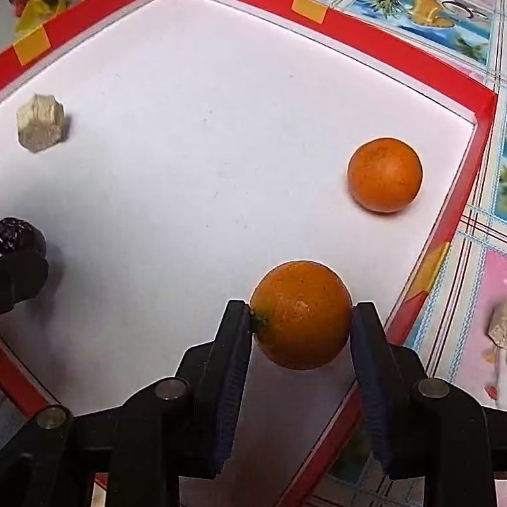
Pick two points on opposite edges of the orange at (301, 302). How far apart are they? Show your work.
True span ≈ 3.5 cm
Edge pixels: (301, 260), (301, 370)
Span in pixels = 370 - 260 = 110 px
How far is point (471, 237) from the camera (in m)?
0.189
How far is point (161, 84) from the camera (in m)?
0.215
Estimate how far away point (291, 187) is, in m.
0.185
